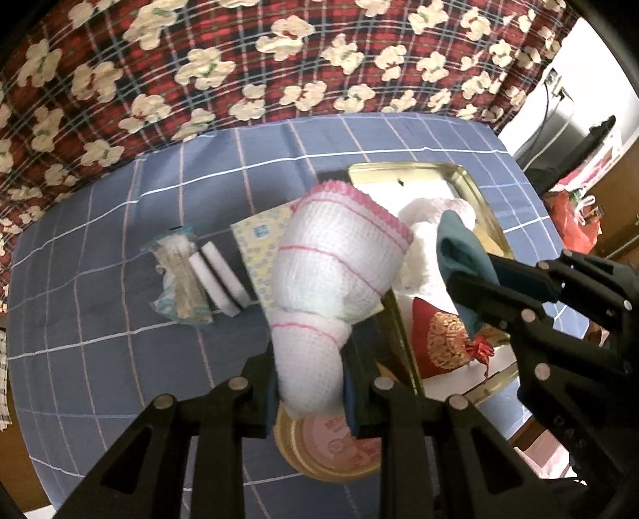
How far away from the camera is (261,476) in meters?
0.17

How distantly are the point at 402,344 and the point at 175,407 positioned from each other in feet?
0.62

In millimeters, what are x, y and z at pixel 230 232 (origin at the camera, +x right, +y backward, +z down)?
(-103, -273, -32)

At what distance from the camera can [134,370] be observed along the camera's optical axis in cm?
19.2

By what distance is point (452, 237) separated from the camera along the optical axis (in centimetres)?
10.4

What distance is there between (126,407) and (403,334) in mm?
301

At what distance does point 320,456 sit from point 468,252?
0.18 meters

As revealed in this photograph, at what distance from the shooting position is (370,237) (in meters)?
0.10

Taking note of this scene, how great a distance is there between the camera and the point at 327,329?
9.1 cm

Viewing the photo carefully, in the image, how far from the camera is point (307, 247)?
0.302ft

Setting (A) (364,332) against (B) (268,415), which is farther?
(A) (364,332)

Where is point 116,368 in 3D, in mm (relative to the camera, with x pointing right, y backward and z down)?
(-227, -188, 119)

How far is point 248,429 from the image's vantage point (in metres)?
0.06

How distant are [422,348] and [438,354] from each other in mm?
17

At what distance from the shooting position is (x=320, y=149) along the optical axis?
1.130ft

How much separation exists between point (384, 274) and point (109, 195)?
0.41 metres

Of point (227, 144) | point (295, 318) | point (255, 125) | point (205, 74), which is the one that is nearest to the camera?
point (295, 318)

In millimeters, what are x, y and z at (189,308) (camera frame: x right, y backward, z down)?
(-125, -211, 45)

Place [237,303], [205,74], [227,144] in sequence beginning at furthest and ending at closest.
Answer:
1. [227,144]
2. [205,74]
3. [237,303]

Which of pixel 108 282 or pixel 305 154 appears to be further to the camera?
pixel 305 154

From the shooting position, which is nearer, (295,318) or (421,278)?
(295,318)

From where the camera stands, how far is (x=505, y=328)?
0.09 metres

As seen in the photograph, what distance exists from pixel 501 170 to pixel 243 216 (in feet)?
1.71
